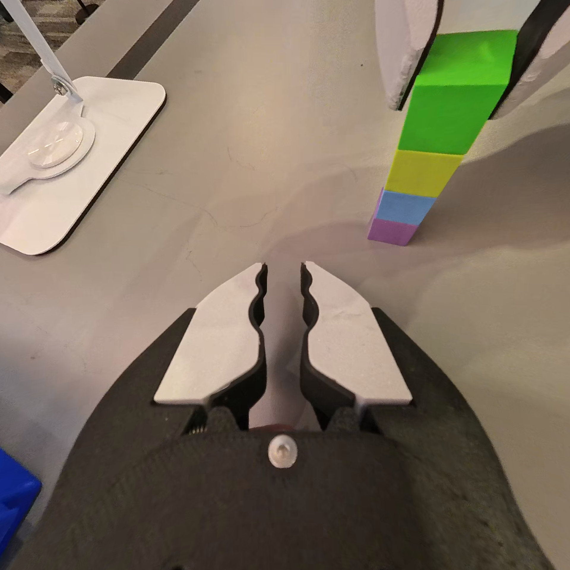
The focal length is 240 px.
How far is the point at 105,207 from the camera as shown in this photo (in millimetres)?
226

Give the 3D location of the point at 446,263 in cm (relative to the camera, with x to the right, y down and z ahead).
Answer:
(10.5, -1.4, 15.5)

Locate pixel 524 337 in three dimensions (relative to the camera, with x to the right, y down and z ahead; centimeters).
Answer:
(13.4, 2.9, 13.4)

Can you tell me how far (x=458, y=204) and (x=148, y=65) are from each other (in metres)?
0.38

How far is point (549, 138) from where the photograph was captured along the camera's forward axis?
17.2 centimetres

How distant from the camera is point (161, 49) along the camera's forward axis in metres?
0.30

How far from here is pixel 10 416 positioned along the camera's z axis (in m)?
0.17

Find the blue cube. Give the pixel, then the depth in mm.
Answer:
(404, 206), 131 mm

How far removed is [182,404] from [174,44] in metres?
0.42

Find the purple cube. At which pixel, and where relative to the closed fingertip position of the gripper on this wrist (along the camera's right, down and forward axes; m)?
(392, 232), offset (0.069, -0.023, 0.012)

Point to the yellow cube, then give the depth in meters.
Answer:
(422, 172), 0.108 meters

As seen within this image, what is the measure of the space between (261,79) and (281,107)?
52 mm

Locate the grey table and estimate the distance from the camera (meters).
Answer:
(246, 123), 0.231 meters

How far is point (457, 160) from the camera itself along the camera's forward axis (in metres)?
0.10

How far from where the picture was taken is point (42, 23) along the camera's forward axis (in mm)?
2207

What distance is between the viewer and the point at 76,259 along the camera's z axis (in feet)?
0.69

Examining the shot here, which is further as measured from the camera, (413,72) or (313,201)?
(313,201)

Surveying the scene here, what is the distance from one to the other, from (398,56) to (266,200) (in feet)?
0.43

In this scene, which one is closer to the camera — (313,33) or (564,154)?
(564,154)

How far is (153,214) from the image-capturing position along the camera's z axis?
0.21m

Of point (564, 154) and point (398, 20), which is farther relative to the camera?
point (564, 154)
